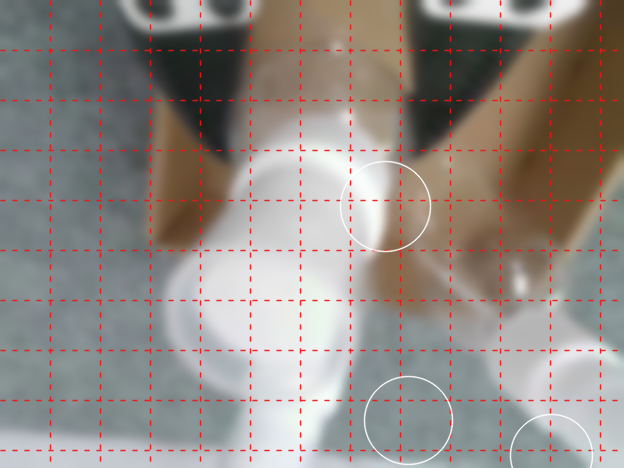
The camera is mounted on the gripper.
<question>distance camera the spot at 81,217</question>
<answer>11.9 inches.</answer>
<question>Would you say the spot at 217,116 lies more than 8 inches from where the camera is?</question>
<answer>No.</answer>
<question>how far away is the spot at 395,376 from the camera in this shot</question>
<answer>14.0 inches.</answer>
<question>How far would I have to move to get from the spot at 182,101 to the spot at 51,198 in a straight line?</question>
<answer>9.5 inches.</answer>
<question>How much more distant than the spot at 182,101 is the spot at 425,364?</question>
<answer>9.7 inches.</answer>
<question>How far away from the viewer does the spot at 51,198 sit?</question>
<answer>11.7 inches.</answer>
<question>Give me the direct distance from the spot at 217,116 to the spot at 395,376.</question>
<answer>11.9 inches.</answer>
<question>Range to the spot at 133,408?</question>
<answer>14.8 inches.</answer>
